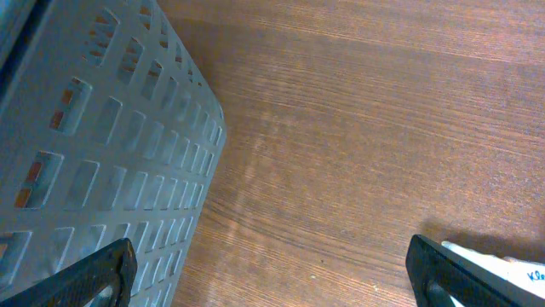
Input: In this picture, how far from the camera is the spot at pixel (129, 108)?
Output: 16.7 centimeters.
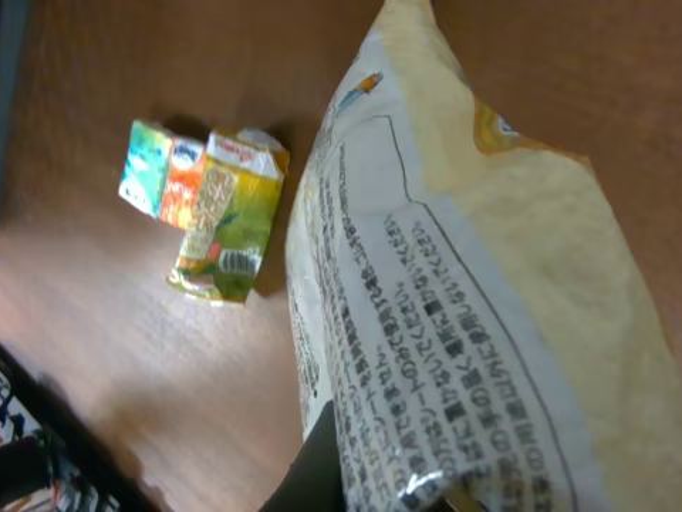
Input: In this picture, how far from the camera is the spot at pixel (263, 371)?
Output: 39.8 centimeters.
